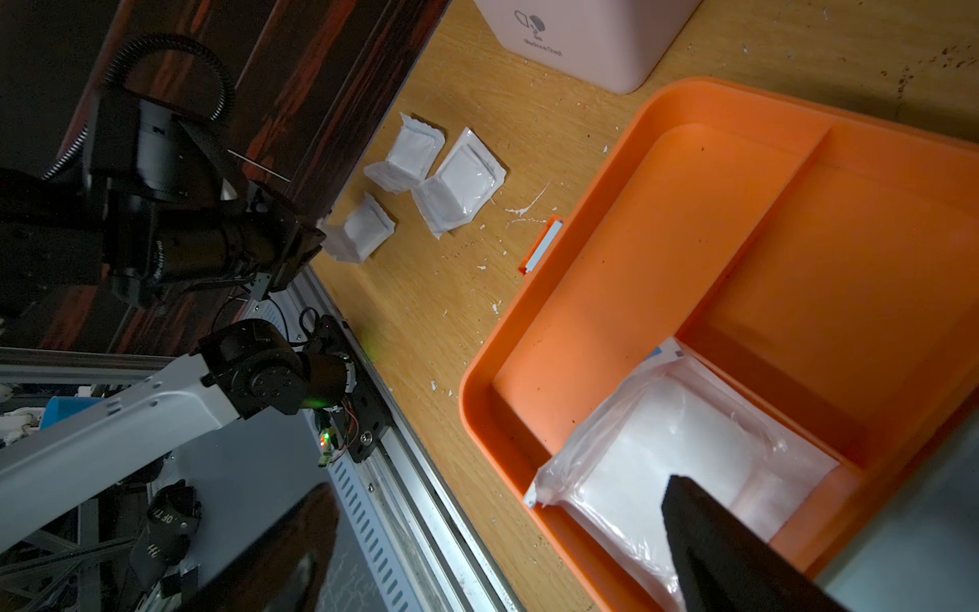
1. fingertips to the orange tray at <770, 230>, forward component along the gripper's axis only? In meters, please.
The approach-axis offset between the TCP and the orange tray at <770, 230> is 0.102 meters.
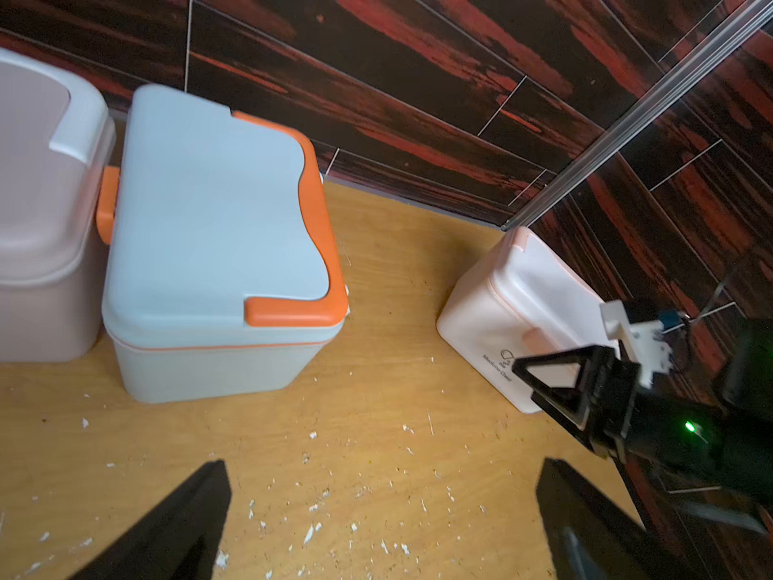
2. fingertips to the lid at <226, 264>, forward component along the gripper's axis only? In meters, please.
The approach-axis offset between the TCP and the lid at <226, 264> is 0.140 meters.
